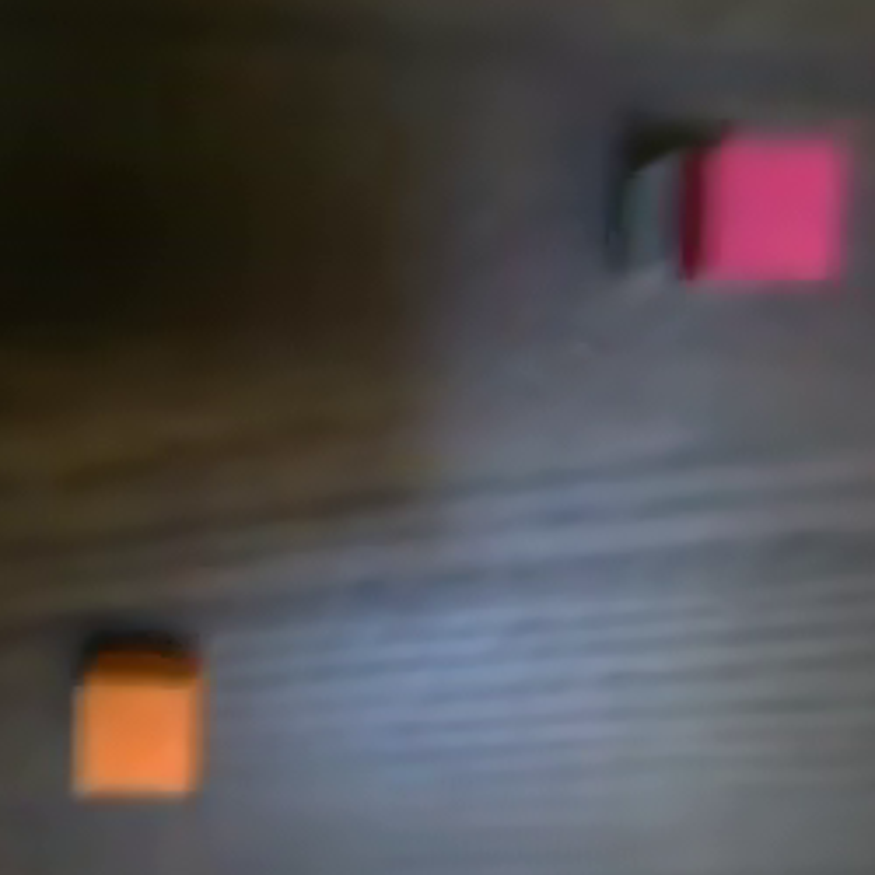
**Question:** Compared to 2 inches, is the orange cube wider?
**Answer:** No.

